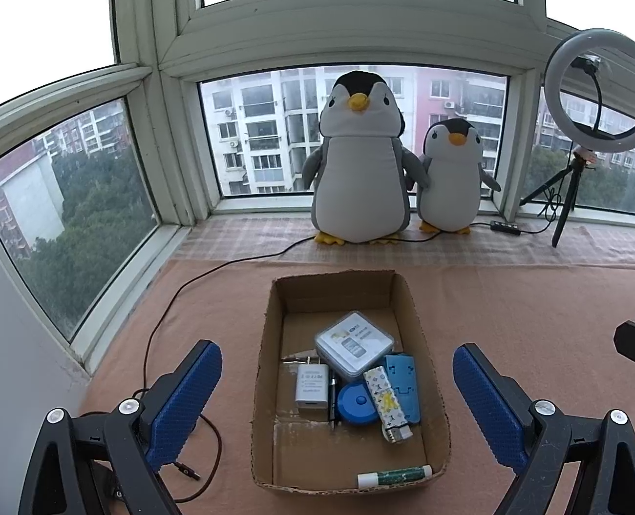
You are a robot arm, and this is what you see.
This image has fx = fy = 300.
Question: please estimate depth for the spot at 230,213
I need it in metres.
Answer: 0.68

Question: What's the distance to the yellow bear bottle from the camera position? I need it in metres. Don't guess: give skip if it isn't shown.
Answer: skip

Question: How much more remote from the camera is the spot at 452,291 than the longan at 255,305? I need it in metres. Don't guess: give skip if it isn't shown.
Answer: skip

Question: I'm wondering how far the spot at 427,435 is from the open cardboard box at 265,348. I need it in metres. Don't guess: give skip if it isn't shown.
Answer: 0.19

